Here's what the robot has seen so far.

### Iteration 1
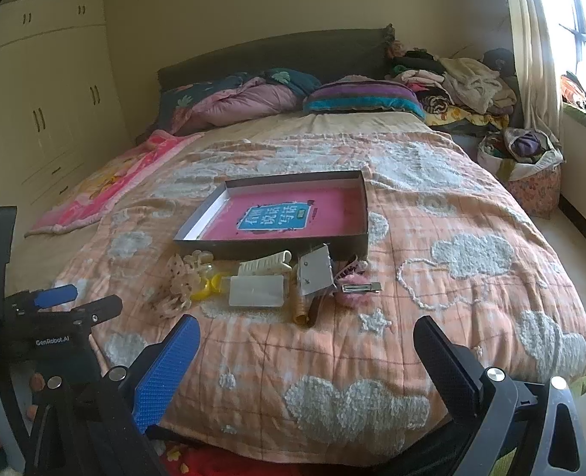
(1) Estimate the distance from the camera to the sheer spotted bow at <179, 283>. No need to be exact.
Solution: 12 inches
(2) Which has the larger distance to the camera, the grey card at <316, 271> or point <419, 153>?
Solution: Point <419, 153>
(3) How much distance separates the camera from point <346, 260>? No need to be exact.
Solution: 14 inches
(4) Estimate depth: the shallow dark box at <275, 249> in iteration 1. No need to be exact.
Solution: 14 inches

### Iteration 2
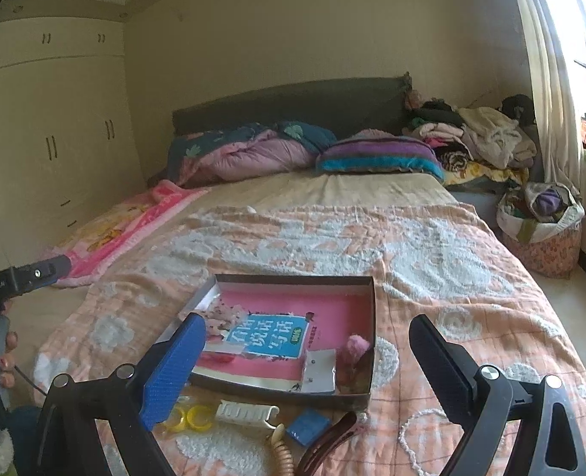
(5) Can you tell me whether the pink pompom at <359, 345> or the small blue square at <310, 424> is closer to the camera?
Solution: The small blue square

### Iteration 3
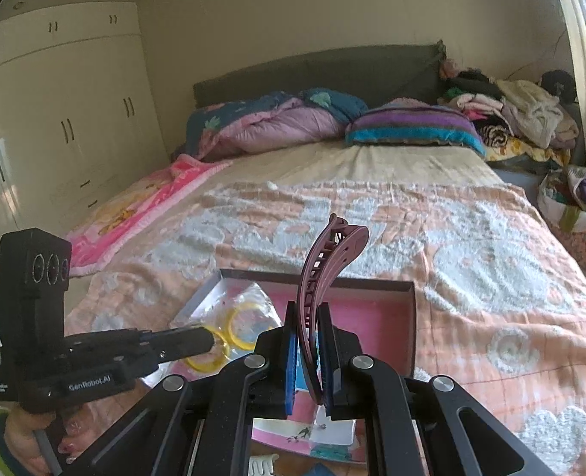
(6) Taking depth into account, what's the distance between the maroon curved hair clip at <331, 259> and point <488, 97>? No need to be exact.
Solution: 65 inches

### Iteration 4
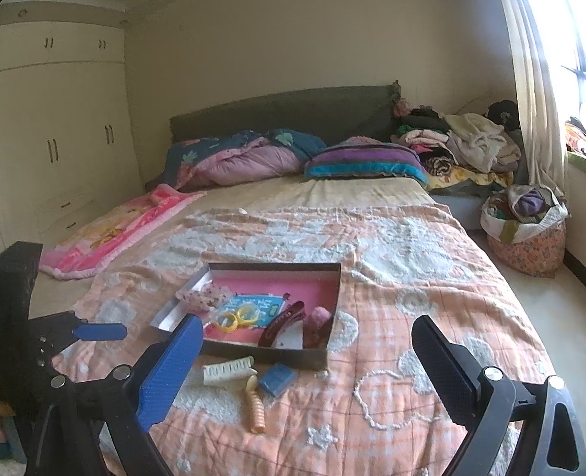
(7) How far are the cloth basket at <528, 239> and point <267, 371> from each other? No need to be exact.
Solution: 55 inches
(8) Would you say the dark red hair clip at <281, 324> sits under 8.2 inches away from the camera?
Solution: No
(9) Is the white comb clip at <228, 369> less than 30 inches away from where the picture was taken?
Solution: Yes
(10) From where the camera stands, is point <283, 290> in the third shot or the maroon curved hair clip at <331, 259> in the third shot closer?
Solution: The maroon curved hair clip at <331, 259> in the third shot
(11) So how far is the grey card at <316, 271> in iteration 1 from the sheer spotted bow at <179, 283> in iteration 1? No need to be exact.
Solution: 7 inches
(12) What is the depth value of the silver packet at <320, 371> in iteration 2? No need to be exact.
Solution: 11 inches
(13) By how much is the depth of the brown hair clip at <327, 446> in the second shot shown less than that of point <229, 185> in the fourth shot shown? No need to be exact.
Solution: 53 inches
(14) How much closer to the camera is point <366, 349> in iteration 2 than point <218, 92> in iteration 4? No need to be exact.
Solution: 77 inches
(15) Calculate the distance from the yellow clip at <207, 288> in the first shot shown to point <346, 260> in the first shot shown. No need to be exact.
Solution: 8 inches
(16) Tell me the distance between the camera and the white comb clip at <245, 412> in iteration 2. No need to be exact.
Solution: 9 inches
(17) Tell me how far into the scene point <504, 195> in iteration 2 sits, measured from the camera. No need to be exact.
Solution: 47 inches
